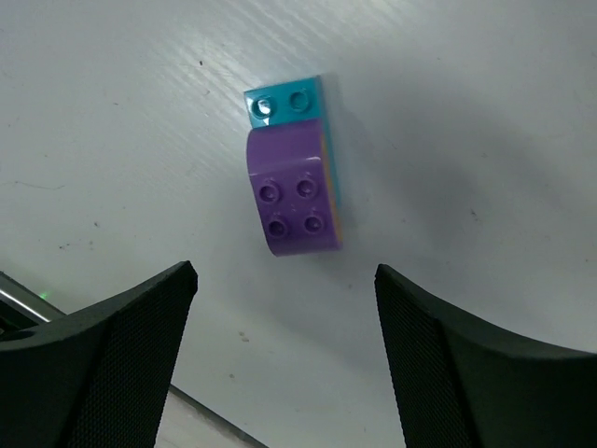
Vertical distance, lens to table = 7.0 inches
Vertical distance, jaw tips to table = 2.1 inches
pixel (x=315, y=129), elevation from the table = 1.2 inches
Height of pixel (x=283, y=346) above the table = 0.0 inches
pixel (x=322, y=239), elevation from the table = 1.4 inches
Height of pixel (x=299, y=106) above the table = 0.9 inches
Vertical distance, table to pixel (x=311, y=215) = 1.6 inches
